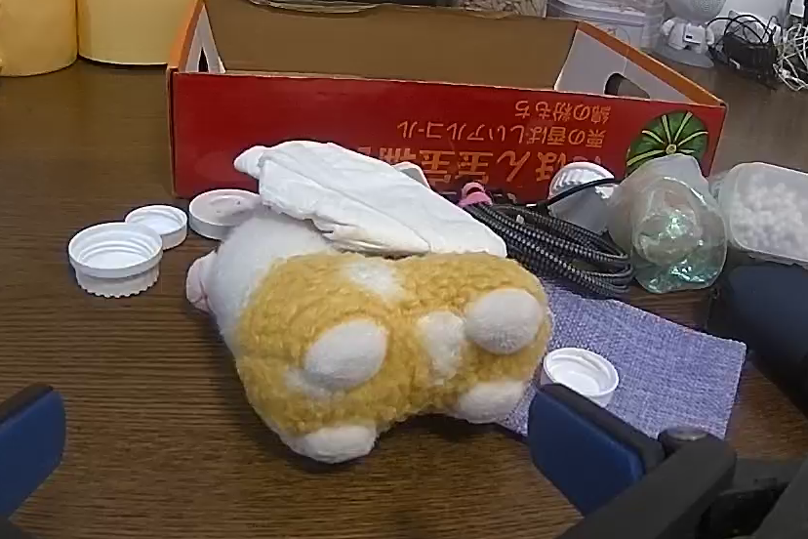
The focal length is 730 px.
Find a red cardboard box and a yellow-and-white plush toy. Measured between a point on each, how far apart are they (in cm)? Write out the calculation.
Red cardboard box: pixel (495, 98), depth ≈ 37.4 cm
Yellow-and-white plush toy: pixel (343, 345), depth ≈ 20.3 cm
Offset across the image ≈ 13.4 cm
Depth offset = 37.4 - 20.3 = 17.1 cm
Total distance = sqrt(offset across the image^2 + depth offset^2) = sqrt(13.4^2 + 17.1^2) = 21.7 cm
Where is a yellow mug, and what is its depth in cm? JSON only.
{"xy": [18, 27], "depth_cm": 57.0}
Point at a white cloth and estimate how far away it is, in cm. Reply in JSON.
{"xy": [364, 204], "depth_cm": 27.6}
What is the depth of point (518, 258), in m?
0.303
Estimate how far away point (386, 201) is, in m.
0.282
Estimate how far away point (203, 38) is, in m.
0.502
